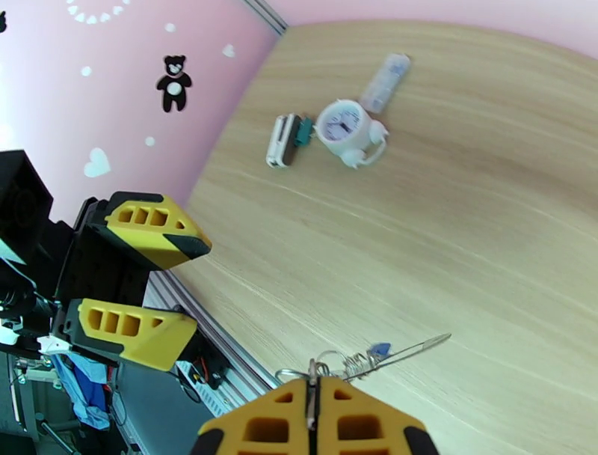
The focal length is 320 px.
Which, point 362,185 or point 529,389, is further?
point 362,185

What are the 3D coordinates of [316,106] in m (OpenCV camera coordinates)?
(0.011, -0.242, 0.559)

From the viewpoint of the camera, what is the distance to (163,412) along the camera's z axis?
0.578m

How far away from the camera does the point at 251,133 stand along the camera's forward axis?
0.644 meters

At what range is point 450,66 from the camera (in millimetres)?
423

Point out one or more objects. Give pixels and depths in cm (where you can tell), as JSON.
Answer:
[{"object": "silvery chain links", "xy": [358, 364]}, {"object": "white alarm clock", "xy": [343, 128], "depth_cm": 47.1}, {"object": "white-and-green block", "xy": [286, 141], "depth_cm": 53.9}, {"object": "wooden table", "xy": [464, 224], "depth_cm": 36.2}, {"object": "blue key", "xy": [379, 349], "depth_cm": 37.8}]

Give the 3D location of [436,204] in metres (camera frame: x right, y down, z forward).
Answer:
(0.165, -0.040, 0.390)

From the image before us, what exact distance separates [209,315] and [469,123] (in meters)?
0.556

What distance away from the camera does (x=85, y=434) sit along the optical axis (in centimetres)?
168.8

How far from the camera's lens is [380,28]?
53.3cm

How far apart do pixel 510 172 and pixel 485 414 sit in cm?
30.5

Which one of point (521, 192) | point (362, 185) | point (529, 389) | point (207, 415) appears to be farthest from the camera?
point (207, 415)

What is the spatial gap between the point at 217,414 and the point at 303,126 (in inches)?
21.83

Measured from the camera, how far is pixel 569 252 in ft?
0.895

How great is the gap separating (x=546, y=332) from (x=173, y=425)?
0.716 meters

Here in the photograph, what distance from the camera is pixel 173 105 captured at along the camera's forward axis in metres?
0.664

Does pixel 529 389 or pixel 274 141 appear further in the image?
pixel 274 141

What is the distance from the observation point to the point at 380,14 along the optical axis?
53.1 centimetres
